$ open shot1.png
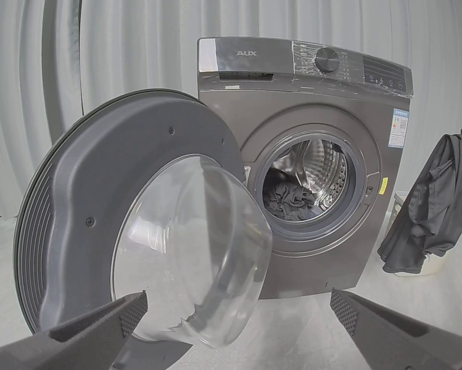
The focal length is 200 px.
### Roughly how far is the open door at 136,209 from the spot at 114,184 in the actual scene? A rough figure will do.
4 centimetres.

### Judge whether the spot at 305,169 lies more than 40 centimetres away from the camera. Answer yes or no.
Yes.

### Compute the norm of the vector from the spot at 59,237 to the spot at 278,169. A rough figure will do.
75 centimetres.

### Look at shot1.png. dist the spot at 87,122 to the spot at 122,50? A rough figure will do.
101 centimetres.

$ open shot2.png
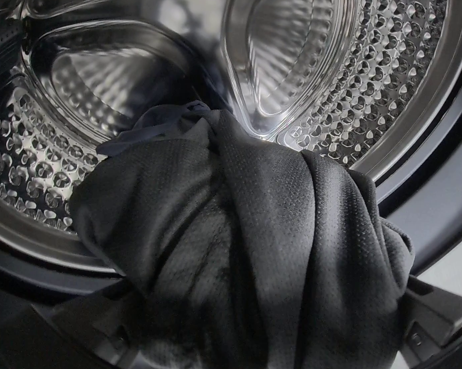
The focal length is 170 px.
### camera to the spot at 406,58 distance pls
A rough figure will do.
12 centimetres.

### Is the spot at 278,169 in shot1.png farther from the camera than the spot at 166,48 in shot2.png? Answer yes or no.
Yes.

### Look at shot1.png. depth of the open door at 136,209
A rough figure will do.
19 centimetres.

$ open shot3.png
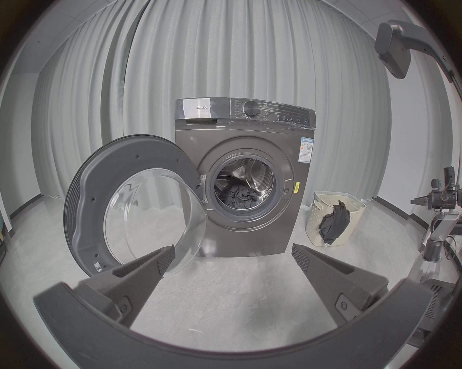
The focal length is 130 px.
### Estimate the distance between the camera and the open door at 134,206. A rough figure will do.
25 centimetres.

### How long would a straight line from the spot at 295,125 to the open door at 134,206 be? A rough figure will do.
61 centimetres.

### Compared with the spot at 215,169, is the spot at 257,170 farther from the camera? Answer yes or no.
Yes.

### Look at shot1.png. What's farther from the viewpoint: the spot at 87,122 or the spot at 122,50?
The spot at 122,50.

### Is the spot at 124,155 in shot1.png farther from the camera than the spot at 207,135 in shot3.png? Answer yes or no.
No.

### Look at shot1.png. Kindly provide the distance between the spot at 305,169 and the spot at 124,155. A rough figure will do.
75 centimetres.

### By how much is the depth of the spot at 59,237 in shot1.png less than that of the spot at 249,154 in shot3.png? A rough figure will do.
38 centimetres.

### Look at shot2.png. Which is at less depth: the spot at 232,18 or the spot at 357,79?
The spot at 232,18.

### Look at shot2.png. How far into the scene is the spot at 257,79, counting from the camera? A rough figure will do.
24 centimetres.

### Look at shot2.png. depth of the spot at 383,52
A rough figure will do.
14 centimetres.

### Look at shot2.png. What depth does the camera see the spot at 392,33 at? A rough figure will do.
12 centimetres.

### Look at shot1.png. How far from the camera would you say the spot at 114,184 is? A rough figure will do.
16 centimetres.

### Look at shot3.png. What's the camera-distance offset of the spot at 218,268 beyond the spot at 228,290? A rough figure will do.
12 centimetres.

